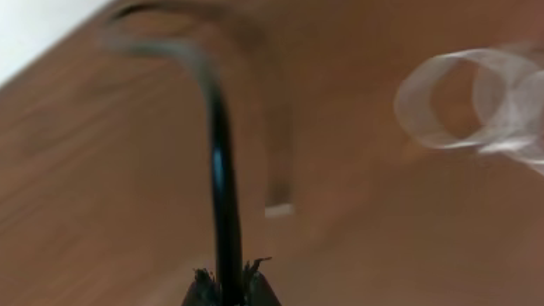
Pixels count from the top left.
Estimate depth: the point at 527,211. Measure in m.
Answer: 0.418 metres
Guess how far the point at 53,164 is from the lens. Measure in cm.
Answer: 46.7 centimetres
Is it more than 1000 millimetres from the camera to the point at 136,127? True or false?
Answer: false
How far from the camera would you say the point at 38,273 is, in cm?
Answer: 43.6 centimetres
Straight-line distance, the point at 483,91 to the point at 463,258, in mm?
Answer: 156 millimetres
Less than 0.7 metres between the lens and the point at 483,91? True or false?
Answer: true
